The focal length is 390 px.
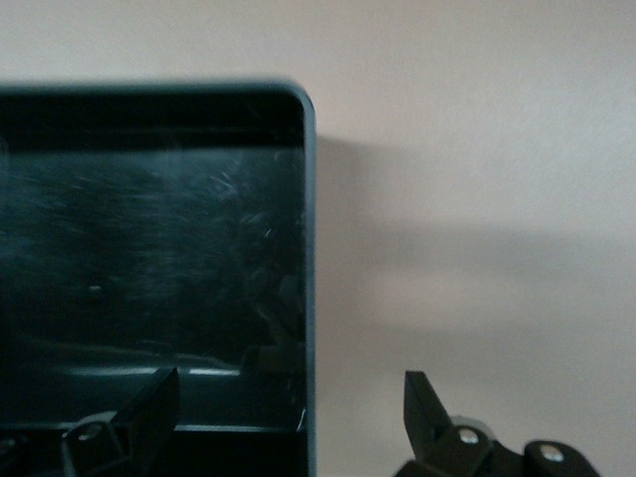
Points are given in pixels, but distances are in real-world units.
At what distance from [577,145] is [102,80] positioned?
31.1cm

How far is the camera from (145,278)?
270mm

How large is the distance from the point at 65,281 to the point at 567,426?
1.263 ft

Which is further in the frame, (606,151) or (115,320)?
(115,320)

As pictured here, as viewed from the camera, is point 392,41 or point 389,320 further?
point 389,320

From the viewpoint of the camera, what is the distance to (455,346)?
0.276m

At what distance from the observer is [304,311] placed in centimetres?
27.2

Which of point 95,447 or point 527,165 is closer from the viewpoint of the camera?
point 95,447

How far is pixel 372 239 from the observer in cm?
26.2

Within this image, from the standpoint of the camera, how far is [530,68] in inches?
9.44

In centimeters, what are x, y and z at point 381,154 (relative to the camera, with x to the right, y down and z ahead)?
(4.0, -5.6, 25.1)

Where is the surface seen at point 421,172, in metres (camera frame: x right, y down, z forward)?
(0.067, -0.045, 0.253)

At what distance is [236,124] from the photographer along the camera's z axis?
24.1cm

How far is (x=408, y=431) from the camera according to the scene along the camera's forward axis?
0.139m

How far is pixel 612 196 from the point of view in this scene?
254 millimetres

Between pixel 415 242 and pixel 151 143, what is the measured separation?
0.188 metres

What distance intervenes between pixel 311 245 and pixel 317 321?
0.089 m

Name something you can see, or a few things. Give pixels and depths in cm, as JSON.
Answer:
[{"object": "box wall", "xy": [309, 298], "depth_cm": 20.3}]
